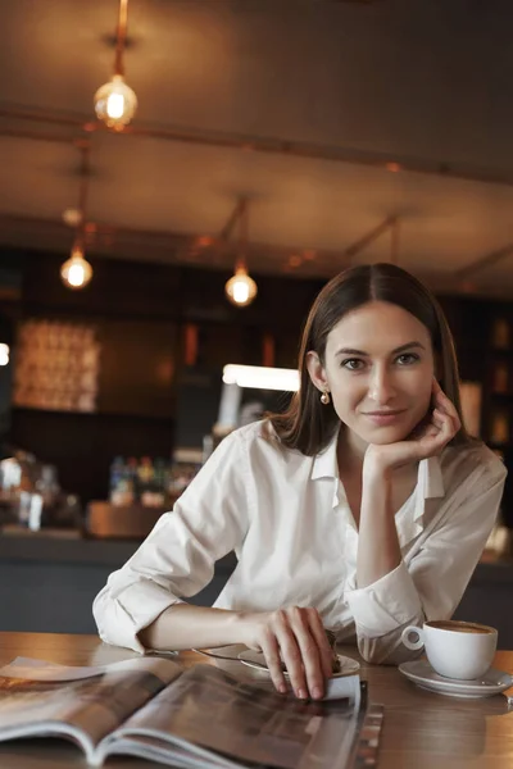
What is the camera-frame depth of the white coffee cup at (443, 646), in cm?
117.9
